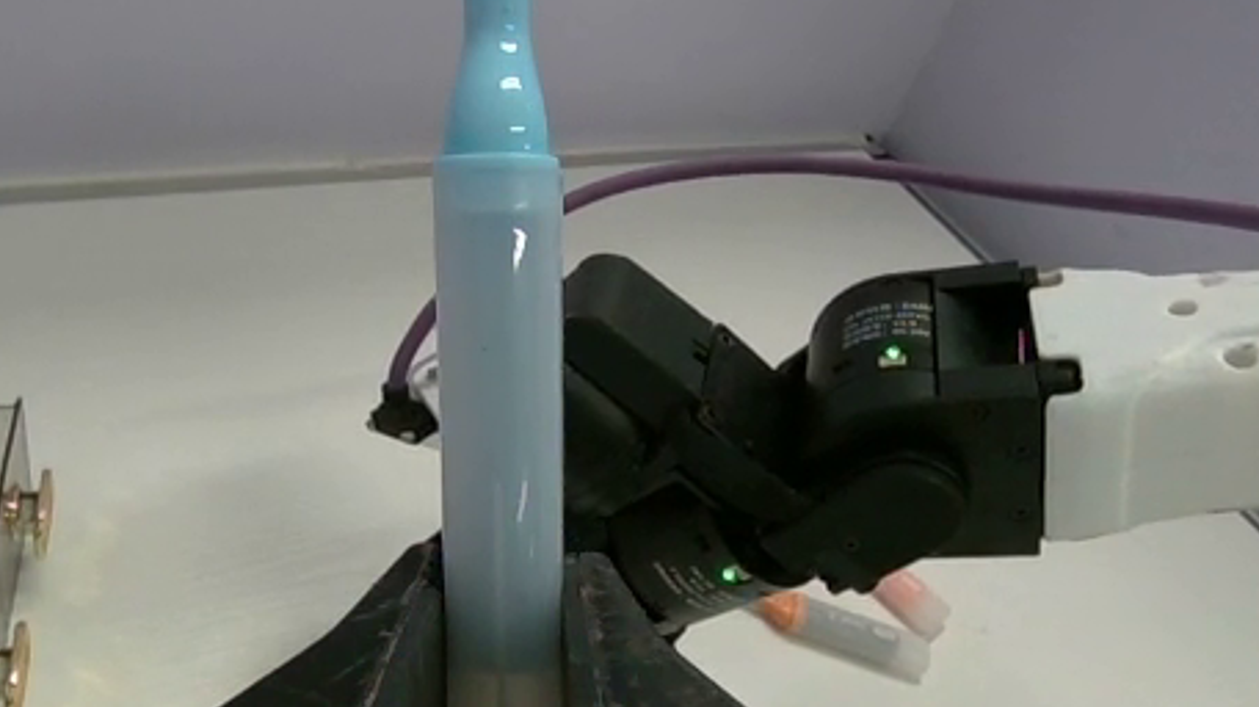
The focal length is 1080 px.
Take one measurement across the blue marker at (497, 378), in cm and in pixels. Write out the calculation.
Actual size ≈ 1.4 cm
Opposite edges: (440, 378), (561, 378)
Size in pixels = 561 − 440 = 121 px
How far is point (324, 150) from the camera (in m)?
0.776
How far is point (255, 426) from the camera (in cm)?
57.7
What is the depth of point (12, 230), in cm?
62.7
